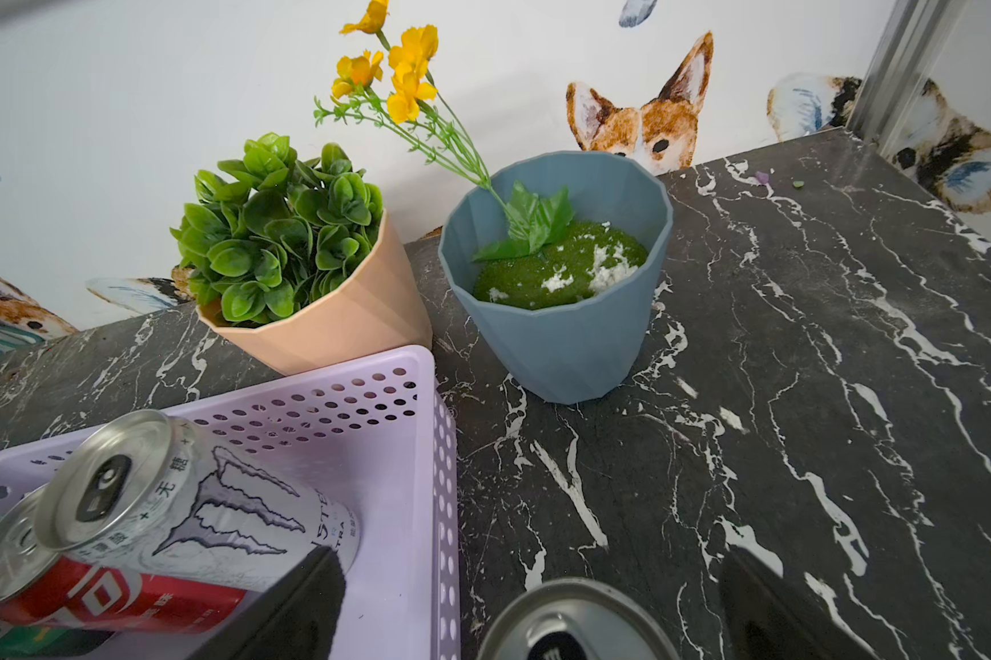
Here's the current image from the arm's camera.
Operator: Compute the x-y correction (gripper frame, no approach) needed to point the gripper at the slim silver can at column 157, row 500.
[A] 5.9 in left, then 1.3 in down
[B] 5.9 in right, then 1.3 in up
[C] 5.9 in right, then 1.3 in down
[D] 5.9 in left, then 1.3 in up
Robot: A
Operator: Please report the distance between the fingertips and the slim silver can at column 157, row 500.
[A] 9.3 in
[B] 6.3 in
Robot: B
